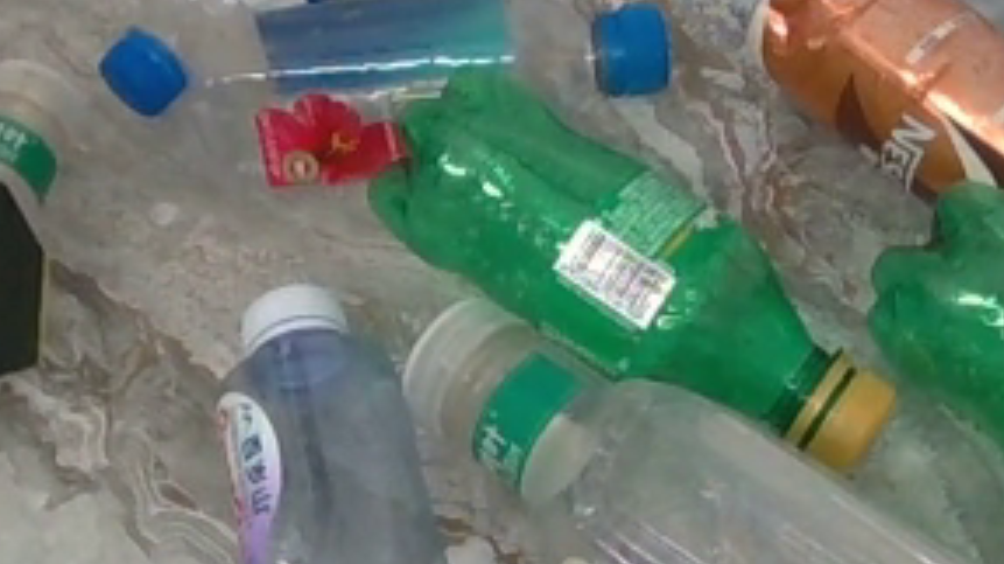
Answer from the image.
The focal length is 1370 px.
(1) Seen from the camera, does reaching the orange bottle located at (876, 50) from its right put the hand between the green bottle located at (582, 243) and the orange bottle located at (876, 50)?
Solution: no
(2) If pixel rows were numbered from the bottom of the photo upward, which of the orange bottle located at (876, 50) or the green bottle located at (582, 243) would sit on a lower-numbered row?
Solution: the green bottle
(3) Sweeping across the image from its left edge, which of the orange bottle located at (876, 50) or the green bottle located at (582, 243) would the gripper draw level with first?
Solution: the green bottle
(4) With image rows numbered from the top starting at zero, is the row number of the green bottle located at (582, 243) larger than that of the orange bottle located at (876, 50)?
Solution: yes
